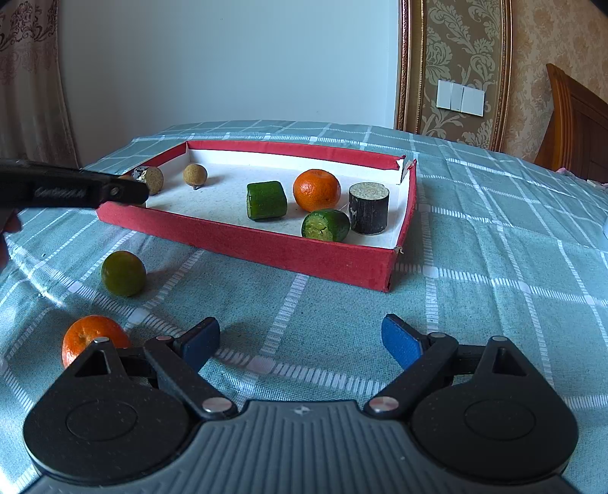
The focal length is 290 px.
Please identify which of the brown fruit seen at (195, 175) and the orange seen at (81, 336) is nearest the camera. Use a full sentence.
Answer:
Of the brown fruit seen at (195, 175) and the orange seen at (81, 336), the lower depth value goes to the orange.
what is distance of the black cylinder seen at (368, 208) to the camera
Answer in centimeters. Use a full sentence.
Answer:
The camera is separated from the black cylinder seen at (368, 208) by 22.1 cm.
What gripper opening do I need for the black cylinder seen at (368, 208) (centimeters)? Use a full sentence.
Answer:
To fit around the black cylinder seen at (368, 208), the fingers should spread 3.3 cm.
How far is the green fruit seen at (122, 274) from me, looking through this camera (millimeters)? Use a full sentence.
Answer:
From the viewpoint of this photo, the green fruit seen at (122, 274) is 166 mm away.
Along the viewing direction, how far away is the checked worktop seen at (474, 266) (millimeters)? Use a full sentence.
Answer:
The depth of the checked worktop seen at (474, 266) is 203 mm.
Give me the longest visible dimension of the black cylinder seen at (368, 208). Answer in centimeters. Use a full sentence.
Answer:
The span of the black cylinder seen at (368, 208) along its longest direction is 4.6 cm.
